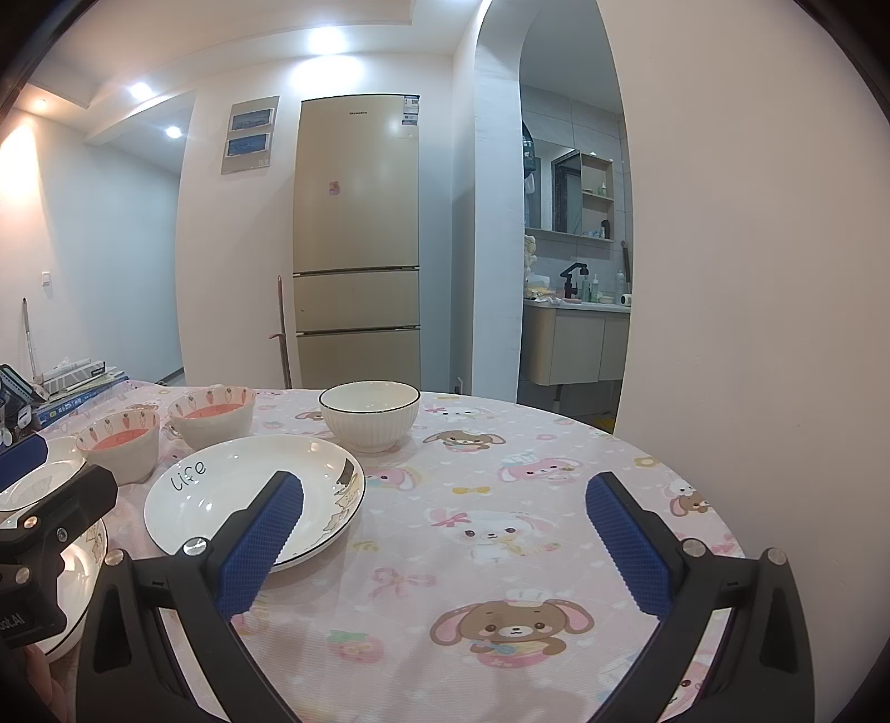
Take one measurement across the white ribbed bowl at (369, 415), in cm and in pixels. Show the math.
Real size: about 10.0 cm
Edges: (324, 417), (416, 417)
Apparent size = 416 - 324 = 92 px
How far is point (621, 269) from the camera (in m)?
2.027
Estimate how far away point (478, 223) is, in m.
1.400
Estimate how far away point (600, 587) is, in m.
0.182
